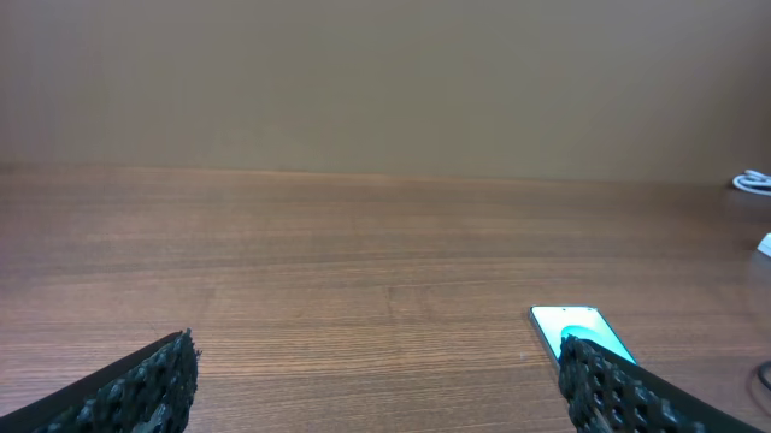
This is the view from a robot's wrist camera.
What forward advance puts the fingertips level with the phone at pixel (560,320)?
8.3 in
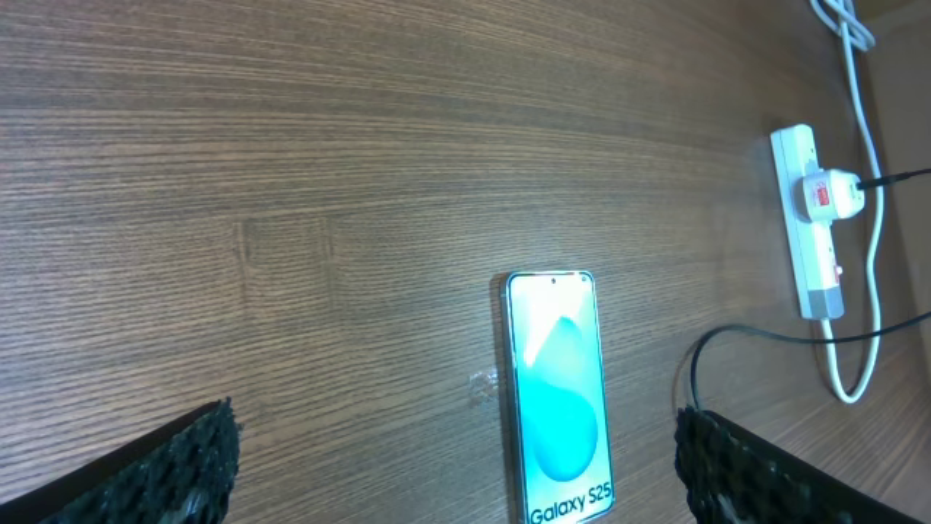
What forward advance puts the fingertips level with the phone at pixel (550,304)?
6.6 in
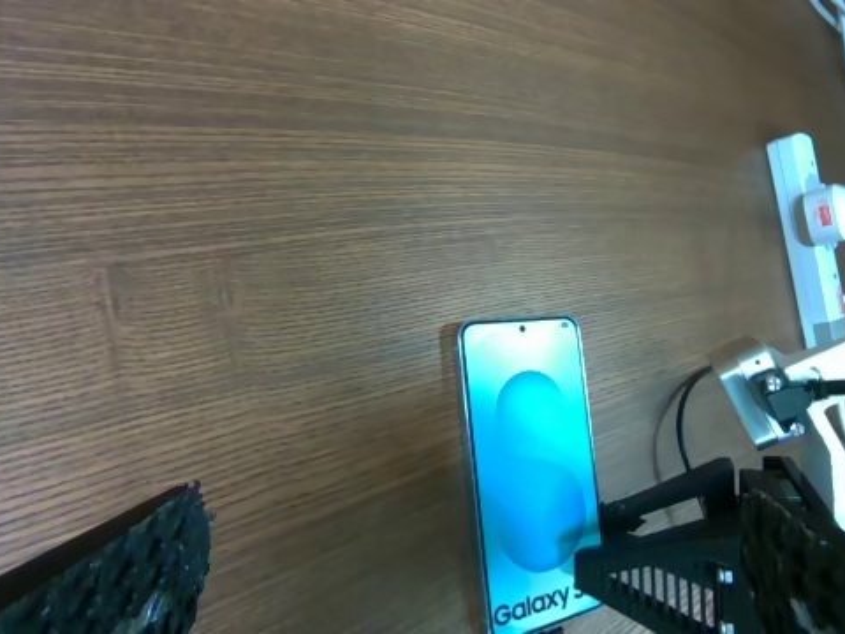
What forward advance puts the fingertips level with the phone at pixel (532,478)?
5.6 in
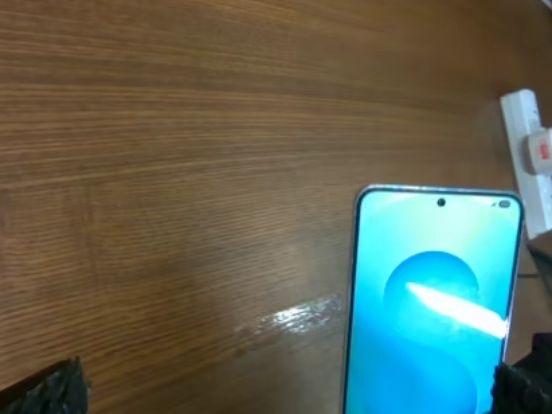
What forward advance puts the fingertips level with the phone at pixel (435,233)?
2.3 in
